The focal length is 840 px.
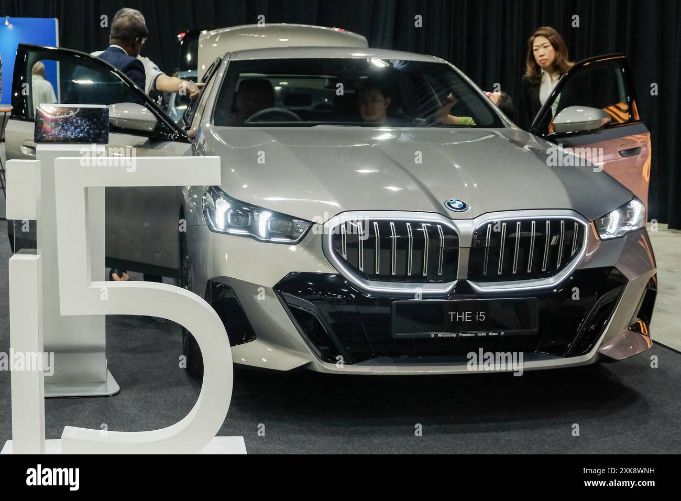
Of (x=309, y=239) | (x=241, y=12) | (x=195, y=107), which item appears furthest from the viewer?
(x=241, y=12)

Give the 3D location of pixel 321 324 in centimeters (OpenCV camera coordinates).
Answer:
(-5, 21, 241)

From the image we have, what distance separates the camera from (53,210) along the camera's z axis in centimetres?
290

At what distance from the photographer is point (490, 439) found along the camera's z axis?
8.20 ft

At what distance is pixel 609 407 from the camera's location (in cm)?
279

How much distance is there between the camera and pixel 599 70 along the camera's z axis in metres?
7.72

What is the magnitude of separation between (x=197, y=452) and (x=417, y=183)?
3.49 ft

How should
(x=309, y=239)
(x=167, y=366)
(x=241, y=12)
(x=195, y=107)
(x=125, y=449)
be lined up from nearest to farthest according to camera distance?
(x=125, y=449) → (x=309, y=239) → (x=167, y=366) → (x=195, y=107) → (x=241, y=12)

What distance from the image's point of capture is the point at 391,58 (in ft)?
12.1

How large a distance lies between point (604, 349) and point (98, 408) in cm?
163

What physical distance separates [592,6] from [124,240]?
5.98m

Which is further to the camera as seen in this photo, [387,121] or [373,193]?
[387,121]

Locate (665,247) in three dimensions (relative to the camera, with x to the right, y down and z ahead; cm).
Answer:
(243, -2, 628)

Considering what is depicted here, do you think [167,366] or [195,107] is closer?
[167,366]

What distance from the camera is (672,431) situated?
2.60 m

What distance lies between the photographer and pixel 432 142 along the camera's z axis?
297cm

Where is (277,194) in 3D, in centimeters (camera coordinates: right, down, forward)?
(-19, -17, 248)

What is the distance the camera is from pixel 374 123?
3.31m

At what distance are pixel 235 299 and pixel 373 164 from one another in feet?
2.04

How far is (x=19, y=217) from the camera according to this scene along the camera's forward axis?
187 centimetres

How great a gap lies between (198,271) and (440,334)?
76cm

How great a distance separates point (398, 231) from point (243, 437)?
730 millimetres
